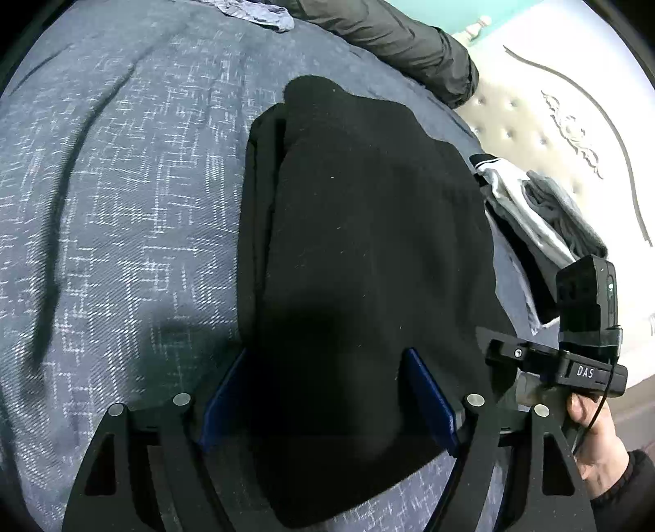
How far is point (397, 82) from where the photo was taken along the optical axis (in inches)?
20.73

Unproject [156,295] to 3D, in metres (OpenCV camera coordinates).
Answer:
(-0.071, 0.007, 0.086)

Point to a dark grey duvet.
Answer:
(392, 37)

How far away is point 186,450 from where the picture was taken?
0.150 ft

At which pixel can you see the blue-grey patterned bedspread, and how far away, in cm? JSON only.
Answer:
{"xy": [122, 204], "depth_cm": 8.5}

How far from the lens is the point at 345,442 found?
0.08 m

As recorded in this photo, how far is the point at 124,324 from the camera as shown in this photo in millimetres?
74

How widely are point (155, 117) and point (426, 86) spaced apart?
3.126ft

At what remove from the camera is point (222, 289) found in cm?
10.5

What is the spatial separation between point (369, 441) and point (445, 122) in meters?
0.79

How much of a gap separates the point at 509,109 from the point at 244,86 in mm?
939

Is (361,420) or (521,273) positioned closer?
(361,420)

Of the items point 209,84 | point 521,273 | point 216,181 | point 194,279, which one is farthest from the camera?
point 521,273

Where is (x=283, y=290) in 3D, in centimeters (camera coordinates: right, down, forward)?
(-1.7, 0.5, 9.4)

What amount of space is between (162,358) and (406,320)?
0.11 meters

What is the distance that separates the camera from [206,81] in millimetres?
143

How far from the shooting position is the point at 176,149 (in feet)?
0.36

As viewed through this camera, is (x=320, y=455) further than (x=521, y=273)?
No

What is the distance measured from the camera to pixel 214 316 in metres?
0.10

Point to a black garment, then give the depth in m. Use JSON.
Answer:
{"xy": [360, 254], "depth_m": 0.100}

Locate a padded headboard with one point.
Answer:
(573, 122)
